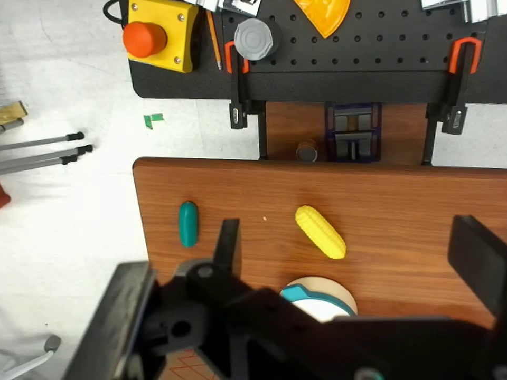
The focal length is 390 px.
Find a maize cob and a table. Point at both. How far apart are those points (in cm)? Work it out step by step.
Maize cob: pixel (321, 233), depth ≈ 50.0 cm
Table: pixel (394, 192), depth ≈ 49.8 cm
Offset in the image plane ≈ 10.6 cm
Depth offset = 50.0 - 49.8 = 0.2 cm
Total distance = √(offset in the image plane² + depth offset²) = √(10.6² + 0.2²) = 10.6 cm
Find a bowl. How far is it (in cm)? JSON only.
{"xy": [328, 285], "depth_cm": 55.3}
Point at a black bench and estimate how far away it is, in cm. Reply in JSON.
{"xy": [341, 85], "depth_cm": 50.0}
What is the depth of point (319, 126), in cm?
125.2
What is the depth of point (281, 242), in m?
0.561
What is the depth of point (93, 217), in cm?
166.6
